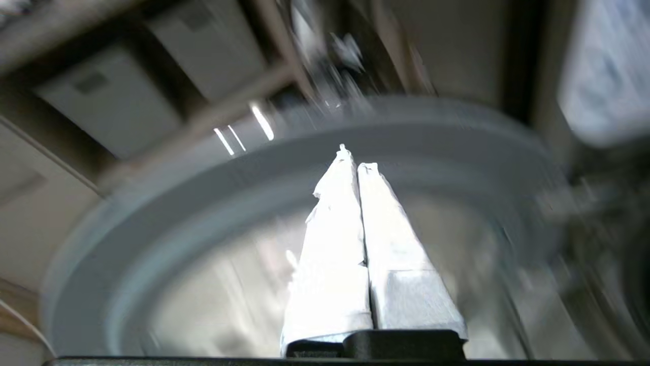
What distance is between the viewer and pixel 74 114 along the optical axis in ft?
2.846

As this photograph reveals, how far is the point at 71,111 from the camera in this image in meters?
0.861

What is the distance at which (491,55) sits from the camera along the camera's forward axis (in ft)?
1.078

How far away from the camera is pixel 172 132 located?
1.024 meters

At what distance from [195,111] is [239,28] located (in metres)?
0.302

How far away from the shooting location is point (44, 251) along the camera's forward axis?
3.392 feet

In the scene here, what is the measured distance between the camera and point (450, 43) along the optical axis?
356 millimetres

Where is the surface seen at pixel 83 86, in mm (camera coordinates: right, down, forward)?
(-622, -254, 843)

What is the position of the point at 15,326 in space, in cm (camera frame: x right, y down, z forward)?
(-96.6, 44.4, 102.0)

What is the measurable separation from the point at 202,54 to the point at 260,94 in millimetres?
204

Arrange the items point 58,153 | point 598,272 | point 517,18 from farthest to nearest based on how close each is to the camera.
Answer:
point 58,153, point 598,272, point 517,18

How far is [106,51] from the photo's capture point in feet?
2.766

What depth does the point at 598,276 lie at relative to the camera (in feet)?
1.266

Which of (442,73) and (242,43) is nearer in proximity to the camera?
(442,73)

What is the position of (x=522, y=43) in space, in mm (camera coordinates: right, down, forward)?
(166, -118, 273)

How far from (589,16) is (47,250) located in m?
1.377

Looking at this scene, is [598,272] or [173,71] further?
[173,71]

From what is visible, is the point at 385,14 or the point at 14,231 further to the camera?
the point at 14,231

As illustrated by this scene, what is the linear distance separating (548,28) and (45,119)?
1163mm

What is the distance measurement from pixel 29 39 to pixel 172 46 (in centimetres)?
30.5

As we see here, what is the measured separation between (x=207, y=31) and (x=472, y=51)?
0.808 metres

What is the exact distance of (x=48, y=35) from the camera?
2.285 feet

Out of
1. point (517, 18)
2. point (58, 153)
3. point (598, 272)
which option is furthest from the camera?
point (58, 153)
